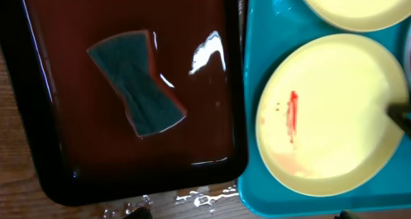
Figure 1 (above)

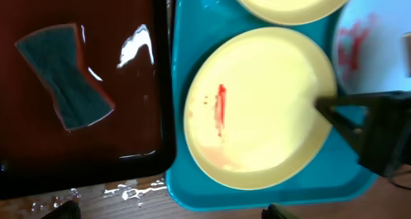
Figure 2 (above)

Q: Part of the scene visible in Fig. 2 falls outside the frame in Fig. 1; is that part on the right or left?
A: right
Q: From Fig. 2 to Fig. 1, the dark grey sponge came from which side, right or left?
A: left
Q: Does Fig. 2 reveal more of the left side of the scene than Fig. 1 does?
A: no
